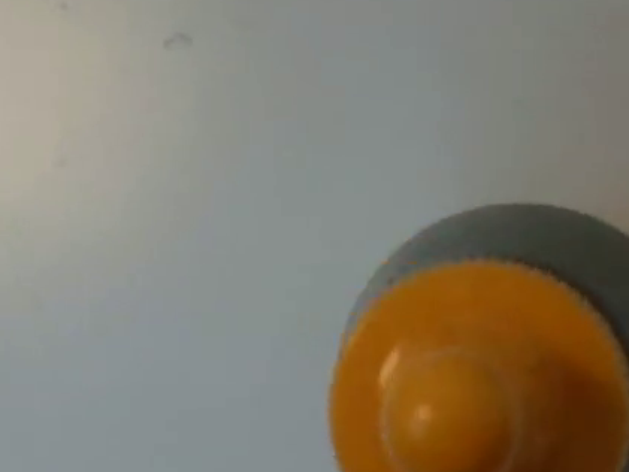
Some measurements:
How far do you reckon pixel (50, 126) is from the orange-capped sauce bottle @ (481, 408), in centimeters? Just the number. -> 22.0
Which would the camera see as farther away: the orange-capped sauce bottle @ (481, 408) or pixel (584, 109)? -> pixel (584, 109)
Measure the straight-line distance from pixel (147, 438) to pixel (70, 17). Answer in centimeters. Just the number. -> 10.2
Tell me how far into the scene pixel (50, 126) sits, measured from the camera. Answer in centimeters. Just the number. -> 32.4
